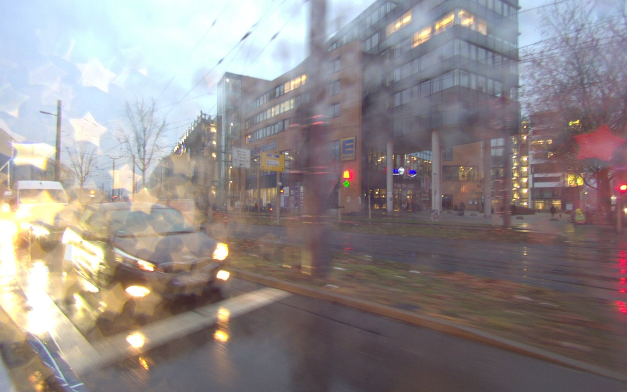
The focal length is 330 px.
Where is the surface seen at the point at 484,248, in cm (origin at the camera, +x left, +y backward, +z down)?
(-652, -1211, 192)

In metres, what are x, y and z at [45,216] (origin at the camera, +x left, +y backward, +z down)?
(9.41, -11.66, 0.75)

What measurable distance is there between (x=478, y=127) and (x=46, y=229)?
3848cm

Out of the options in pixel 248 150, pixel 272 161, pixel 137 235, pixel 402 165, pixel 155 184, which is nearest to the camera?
pixel 137 235

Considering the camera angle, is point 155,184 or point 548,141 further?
point 155,184

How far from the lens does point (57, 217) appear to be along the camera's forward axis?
9945 millimetres

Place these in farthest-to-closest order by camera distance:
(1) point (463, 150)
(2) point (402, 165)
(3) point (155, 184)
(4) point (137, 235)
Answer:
(1) point (463, 150) → (2) point (402, 165) → (3) point (155, 184) → (4) point (137, 235)

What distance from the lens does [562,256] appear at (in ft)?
32.5

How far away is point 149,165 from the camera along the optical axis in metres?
13.7

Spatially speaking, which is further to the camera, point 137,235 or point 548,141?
point 548,141

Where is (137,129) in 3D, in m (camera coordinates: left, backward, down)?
(6.93, -13.20, -2.59)

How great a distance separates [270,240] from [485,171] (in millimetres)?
37011

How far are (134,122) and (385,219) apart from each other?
27082mm

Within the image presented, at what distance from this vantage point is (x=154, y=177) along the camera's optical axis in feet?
153

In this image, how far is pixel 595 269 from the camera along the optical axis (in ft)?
26.4

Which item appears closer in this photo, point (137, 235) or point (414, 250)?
point (137, 235)

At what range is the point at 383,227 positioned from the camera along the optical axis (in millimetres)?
21236

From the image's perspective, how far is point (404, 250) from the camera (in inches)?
457

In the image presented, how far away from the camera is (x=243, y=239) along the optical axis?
14.0m

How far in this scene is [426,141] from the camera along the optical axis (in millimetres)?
44362

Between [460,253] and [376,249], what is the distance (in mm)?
2719

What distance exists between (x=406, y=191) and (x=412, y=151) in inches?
319

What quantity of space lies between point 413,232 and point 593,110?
23654 millimetres
